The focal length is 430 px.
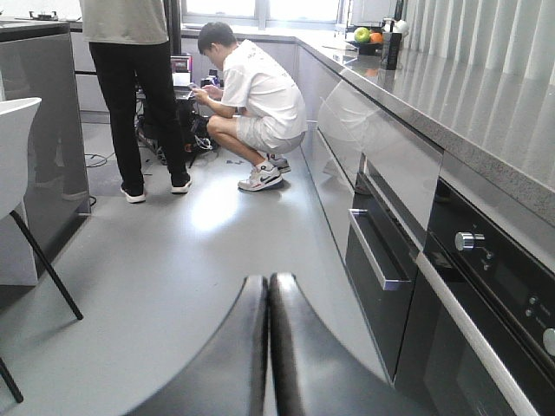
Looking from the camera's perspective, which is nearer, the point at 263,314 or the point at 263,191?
the point at 263,314

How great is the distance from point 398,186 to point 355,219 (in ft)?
1.217

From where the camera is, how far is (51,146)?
1.798 meters

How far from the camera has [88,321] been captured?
1.541 m

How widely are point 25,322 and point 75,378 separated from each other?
35.2 centimetres

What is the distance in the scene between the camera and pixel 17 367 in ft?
4.399

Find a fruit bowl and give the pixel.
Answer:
[368, 36]

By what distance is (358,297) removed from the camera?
1598mm

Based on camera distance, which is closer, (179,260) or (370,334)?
(370,334)

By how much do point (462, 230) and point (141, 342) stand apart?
1.115 metres

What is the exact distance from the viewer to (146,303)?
5.365ft

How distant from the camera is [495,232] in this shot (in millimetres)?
688

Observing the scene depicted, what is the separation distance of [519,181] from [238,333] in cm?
64.1

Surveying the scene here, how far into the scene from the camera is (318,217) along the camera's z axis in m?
2.297

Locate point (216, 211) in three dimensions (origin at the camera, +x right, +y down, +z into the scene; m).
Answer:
(-0.278, 0.117, 2.346)

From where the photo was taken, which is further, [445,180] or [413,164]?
[413,164]

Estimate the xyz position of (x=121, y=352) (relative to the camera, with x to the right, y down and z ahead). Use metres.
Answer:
(-0.475, 0.532, 1.413)

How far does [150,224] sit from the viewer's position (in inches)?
86.48
